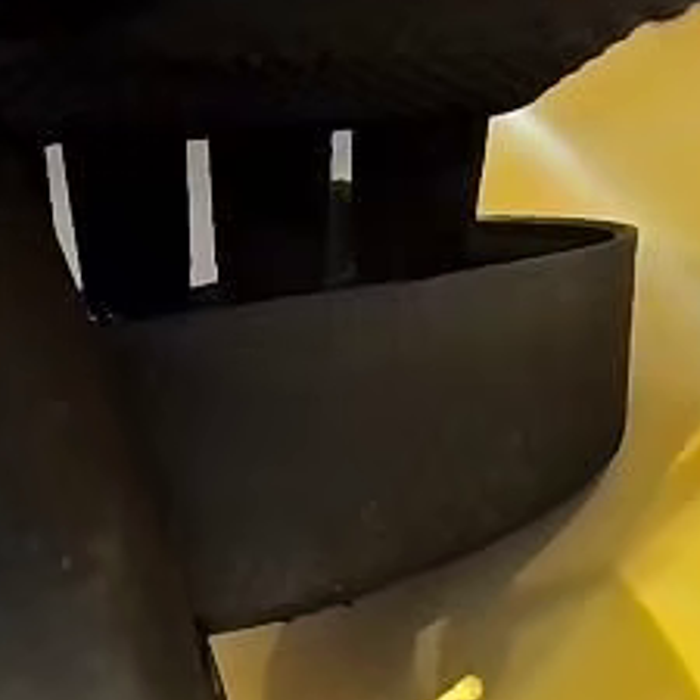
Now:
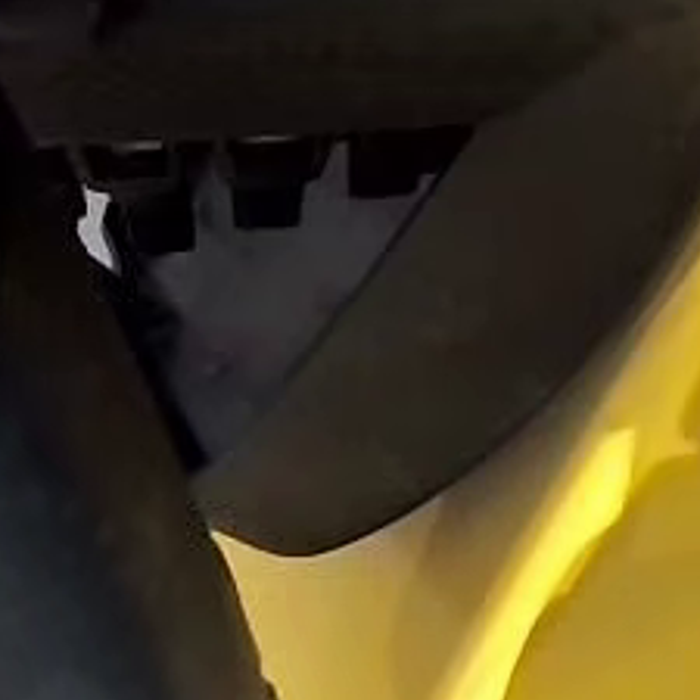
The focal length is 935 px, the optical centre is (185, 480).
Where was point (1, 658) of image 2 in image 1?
on the gripper
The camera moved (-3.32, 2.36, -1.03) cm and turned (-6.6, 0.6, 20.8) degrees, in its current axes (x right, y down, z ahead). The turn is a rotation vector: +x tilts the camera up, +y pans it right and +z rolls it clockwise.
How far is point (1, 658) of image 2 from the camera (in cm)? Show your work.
Match in image 1: it moves with the camera, so can't triangulate
Depth: about 6.2 cm
